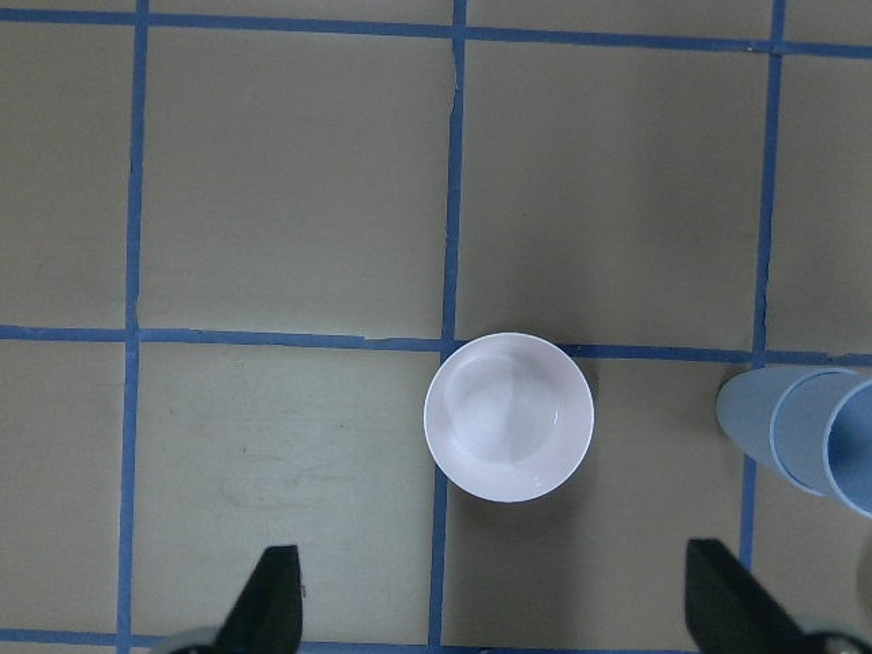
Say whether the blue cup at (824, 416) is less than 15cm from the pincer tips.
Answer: no
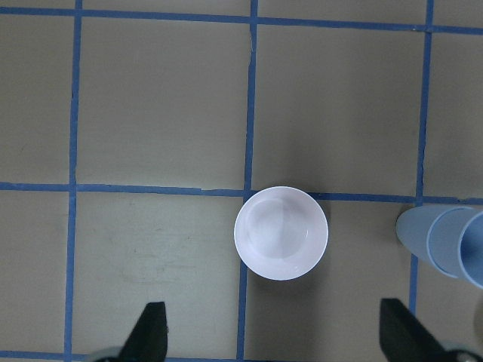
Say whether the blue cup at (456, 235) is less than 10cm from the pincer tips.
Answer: no
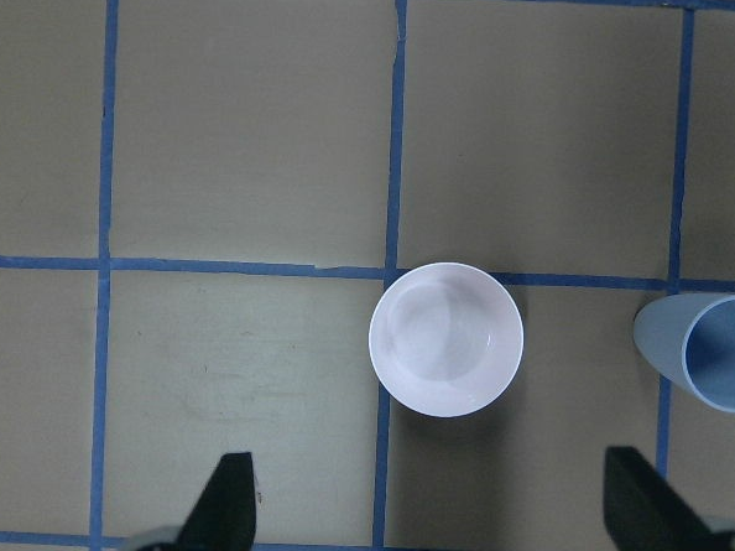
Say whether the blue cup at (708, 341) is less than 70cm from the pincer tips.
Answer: yes
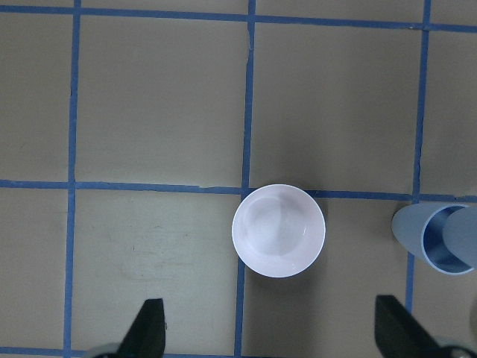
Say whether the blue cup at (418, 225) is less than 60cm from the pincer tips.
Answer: yes
